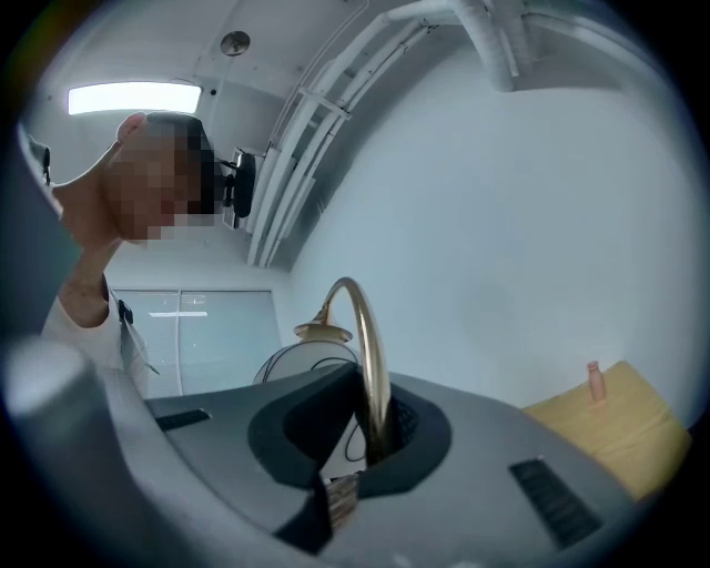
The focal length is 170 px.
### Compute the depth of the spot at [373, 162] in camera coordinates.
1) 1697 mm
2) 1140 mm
2) 1140 mm

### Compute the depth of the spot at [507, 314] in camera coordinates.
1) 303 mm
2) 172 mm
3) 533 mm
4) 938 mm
3) 533 mm

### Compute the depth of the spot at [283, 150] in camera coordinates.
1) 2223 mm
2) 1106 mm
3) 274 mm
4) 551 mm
2) 1106 mm

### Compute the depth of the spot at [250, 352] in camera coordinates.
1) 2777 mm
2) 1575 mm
2) 1575 mm

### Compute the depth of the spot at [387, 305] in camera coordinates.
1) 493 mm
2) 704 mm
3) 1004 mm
3) 1004 mm

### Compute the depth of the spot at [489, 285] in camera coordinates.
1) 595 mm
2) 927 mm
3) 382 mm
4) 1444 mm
1) 595 mm

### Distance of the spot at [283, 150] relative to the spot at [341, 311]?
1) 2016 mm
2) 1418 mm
2) 1418 mm

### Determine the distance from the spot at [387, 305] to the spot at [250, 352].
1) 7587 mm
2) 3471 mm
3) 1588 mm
3) 1588 mm

